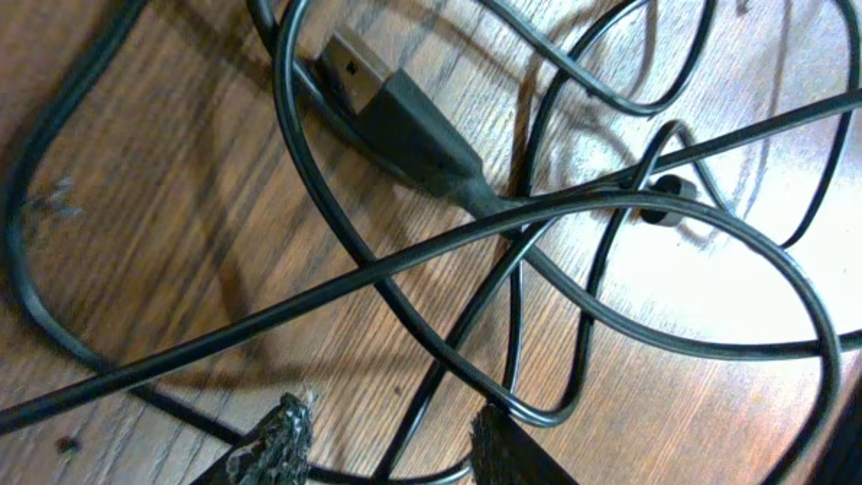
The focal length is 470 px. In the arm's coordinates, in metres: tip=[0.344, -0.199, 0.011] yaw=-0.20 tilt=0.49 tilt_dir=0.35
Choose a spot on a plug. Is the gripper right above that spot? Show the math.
Plug: at (410, 135)
Spot straight below the gripper: (355, 378)
Gap right in the picture: about 0.008 m
Gap up in the picture: about 0.059 m
Picture right, in the arm's axes = (cos(yaw), sin(yaw)) = (cos(-0.20), sin(-0.20)) = (0.980, -0.199)
Picture up, in the arm's axes = (-sin(yaw), cos(yaw)) = (0.199, 0.980)
Move = gap right * picture right + gap up * picture up = 0.008 * (0.980, -0.199) + 0.059 * (0.199, 0.980) = (0.020, 0.056) m
Target = tip + move = (0.344, -0.199) + (0.020, 0.056) = (0.364, -0.143) m
Distance to move = sqrt(0.020^2 + 0.056^2) = 0.059 m
Lined up (within 0.02 m)? 0.059 >= 0.02, so no
